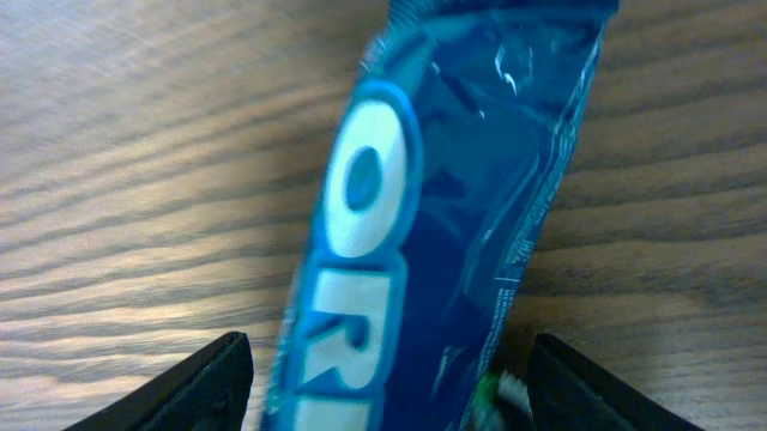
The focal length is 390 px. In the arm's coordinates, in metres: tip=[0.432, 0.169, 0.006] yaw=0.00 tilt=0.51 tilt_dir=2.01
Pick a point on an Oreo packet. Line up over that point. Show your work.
Oreo packet: pixel (453, 149)
Going straight down, the gripper lands at: (382, 353)
Error right in the image ≈ 0.018 m
Error up in the image ≈ 0.046 m
Image right, in the arm's axes = (cos(yaw), sin(yaw)) = (cos(0.00), sin(0.00)) = (1.000, 0.000)
Image up, in the arm's axes = (-sin(yaw), cos(yaw)) = (0.000, 1.000)
Move = error right × image right + error up × image up = 0.018 × (1.000, 0.000) + 0.046 × (0.000, 1.000) = (0.018, 0.046) m
New position = tip + move = (0.432, 0.169) + (0.018, 0.046) = (0.450, 0.215) m
Length of the move = √(0.018² + 0.046²) = 0.049 m
Lined up already (within 0.02 m)? 0.049 ≥ 0.02, so no
